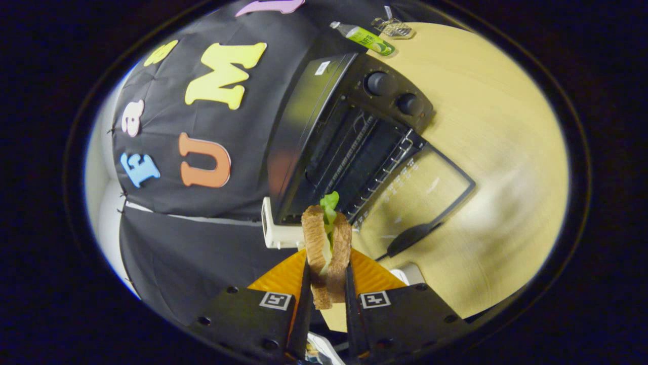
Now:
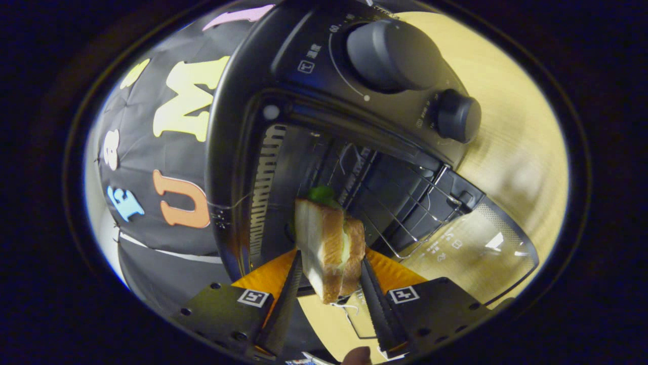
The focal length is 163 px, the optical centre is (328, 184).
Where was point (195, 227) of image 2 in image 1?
[212, 186]
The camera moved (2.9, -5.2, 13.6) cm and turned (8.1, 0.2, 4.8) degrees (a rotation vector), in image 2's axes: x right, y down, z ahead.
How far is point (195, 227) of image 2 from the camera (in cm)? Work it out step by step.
Same point in image 1: (212, 186)
Lens distortion: too large to triangulate
Depth by eye: about 51.6 cm
